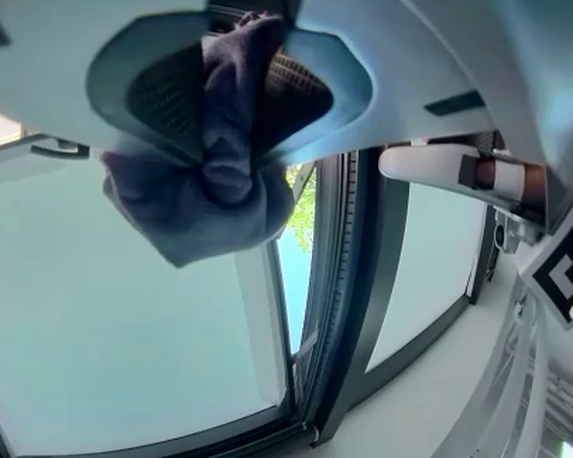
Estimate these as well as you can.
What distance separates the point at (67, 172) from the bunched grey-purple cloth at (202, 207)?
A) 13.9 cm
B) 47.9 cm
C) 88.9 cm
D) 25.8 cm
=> B) 47.9 cm
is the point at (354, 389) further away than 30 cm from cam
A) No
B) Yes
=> B) Yes
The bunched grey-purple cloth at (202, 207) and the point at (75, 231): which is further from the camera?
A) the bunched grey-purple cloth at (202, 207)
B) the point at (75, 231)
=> B) the point at (75, 231)
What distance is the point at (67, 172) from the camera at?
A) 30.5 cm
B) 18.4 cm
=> A) 30.5 cm
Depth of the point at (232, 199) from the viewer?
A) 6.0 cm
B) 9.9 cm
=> B) 9.9 cm
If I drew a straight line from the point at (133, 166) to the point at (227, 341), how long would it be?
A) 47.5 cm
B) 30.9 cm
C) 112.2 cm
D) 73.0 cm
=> A) 47.5 cm
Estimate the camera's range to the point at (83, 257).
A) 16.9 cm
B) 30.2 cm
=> B) 30.2 cm
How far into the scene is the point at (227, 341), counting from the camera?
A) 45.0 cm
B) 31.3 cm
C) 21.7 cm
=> A) 45.0 cm
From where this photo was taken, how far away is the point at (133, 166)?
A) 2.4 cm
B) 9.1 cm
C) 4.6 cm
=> B) 9.1 cm
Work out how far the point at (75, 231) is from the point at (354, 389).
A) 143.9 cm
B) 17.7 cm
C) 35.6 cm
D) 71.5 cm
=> D) 71.5 cm
